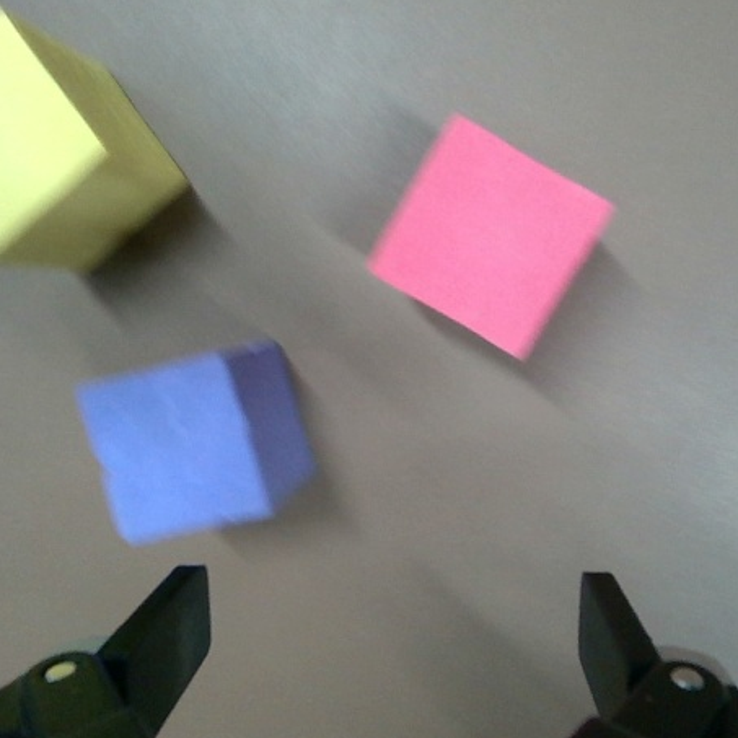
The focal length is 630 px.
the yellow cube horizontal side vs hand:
left
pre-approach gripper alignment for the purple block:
left: 74 millimetres, then up: 31 millimetres
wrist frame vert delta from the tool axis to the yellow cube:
up: 130 millimetres
